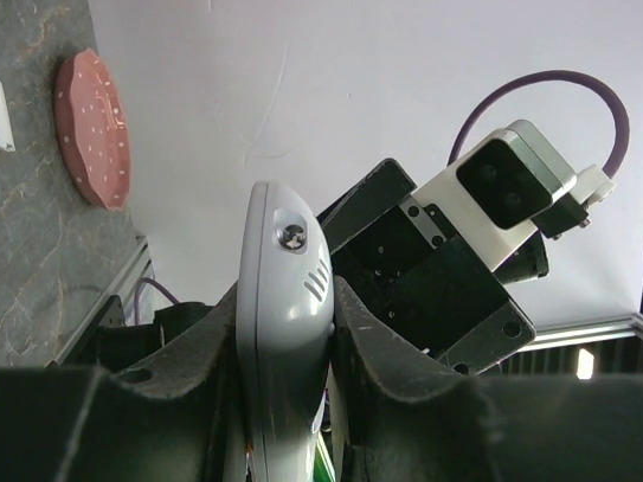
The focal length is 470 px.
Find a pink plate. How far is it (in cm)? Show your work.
Pixel: (91, 128)
Opposite edges: (72, 58), (112, 209)
Size in pixels = √((112 - 72)² + (209 - 58)²) = 156 px
True size ≈ 18.3 cm
Depth = focal length · true size / size in pixels = 470 · 18.3 / 156 = 55.1 cm
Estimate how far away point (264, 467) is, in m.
0.120
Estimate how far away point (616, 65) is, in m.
0.774
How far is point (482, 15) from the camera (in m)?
0.727
